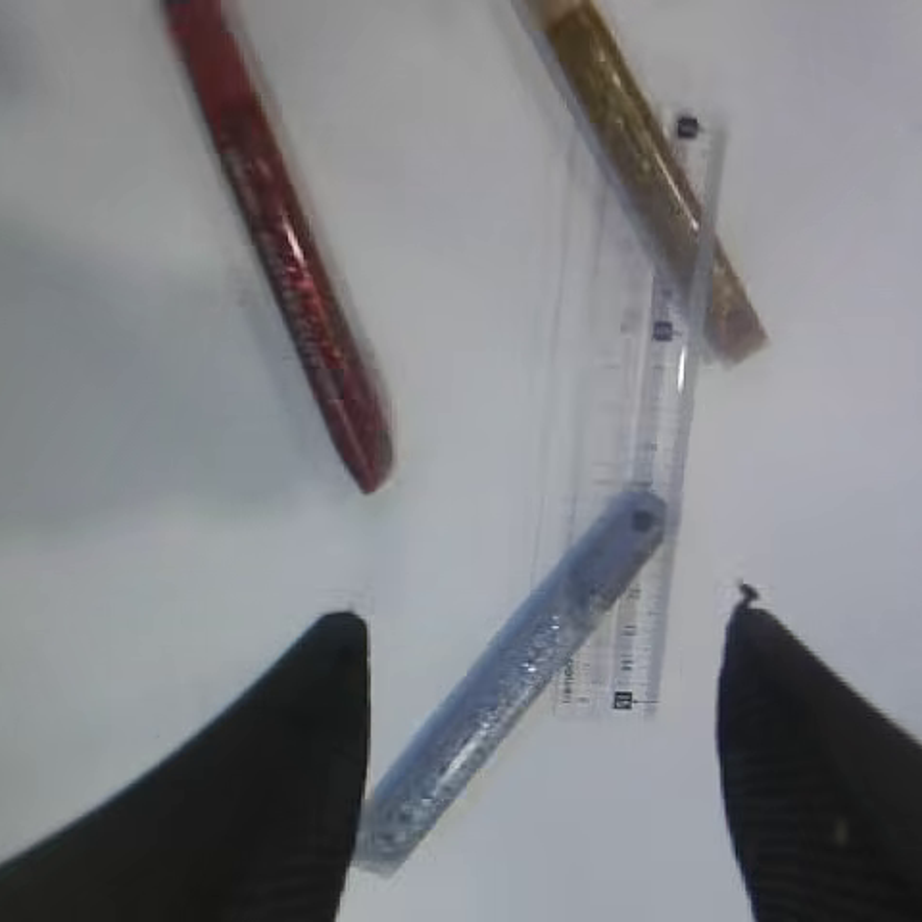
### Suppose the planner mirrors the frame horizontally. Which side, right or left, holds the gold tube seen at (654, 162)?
Left.

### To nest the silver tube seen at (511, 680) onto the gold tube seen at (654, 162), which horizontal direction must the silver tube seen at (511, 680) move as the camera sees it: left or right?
Right.

